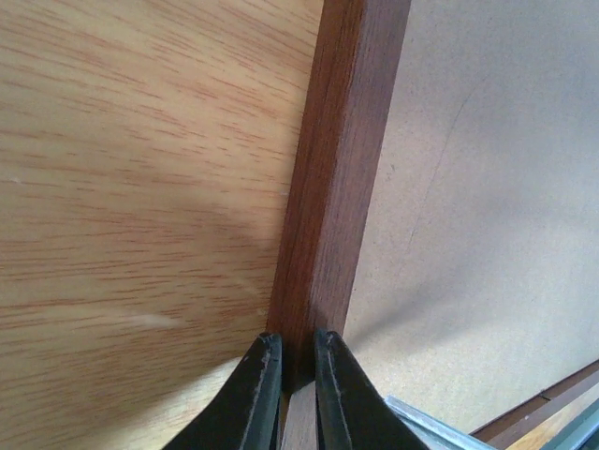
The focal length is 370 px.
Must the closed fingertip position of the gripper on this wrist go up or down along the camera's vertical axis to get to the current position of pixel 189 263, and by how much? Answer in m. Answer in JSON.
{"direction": "up", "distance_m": 0.024}

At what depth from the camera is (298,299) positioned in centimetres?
9.3

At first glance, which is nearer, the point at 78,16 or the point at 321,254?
the point at 78,16

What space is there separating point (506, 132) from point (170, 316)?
5.48 inches

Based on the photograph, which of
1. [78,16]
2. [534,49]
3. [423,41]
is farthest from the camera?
[534,49]

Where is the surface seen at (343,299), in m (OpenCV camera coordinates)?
(0.013, 0.021, 0.099)

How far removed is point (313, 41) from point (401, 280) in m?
0.078

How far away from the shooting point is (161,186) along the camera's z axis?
0.078 metres

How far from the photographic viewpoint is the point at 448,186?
12.7 cm

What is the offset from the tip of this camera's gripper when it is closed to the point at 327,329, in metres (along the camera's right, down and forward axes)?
(0.008, -0.005, 0.003)

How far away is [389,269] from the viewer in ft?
0.385

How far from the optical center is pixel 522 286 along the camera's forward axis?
7.29 inches

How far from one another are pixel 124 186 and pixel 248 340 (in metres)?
0.053

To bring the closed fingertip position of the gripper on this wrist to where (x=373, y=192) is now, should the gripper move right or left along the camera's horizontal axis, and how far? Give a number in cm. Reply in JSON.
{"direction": "right", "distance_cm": 2.2}

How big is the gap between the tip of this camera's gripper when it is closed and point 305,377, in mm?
8

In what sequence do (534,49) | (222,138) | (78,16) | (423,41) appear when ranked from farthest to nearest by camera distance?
(534,49) > (423,41) > (222,138) > (78,16)

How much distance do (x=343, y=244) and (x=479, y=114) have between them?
7.8 cm

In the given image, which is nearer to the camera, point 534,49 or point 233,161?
point 233,161

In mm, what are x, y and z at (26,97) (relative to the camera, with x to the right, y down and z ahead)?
(-46, -21, 61)

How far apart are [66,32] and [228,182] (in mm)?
41

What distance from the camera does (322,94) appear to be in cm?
9.0

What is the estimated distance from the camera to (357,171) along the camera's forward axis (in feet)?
0.301

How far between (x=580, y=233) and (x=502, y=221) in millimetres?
105

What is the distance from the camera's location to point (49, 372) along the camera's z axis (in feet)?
0.237

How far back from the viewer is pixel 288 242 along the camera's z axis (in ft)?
0.319

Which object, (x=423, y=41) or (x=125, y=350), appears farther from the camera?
(x=423, y=41)

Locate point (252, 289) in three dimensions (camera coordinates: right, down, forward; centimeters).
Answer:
(-1.2, 1.8, 9.7)
